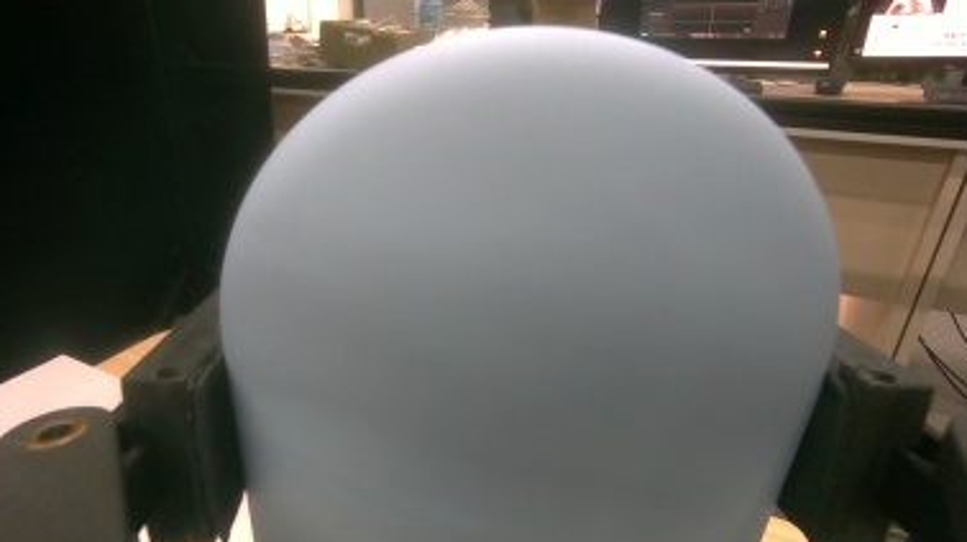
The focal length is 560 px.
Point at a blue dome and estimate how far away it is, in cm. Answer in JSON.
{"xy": [530, 274], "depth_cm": 6.0}
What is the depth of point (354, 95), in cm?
6.6
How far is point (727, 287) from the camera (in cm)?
6.0
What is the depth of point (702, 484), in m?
0.07
